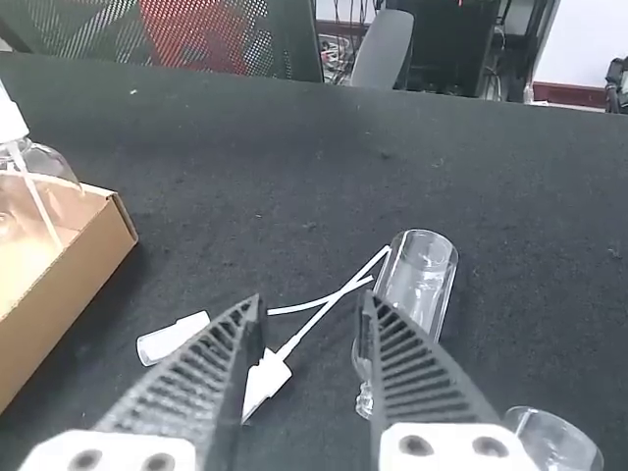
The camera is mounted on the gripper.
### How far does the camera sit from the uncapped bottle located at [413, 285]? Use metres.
0.266 metres

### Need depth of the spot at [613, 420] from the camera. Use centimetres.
23.7 centimetres

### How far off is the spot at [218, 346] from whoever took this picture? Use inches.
4.2 inches

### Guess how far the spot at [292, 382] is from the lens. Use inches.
10.4 inches

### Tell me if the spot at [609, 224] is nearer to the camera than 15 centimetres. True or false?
false

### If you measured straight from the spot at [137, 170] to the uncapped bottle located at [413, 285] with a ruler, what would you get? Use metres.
0.272 metres

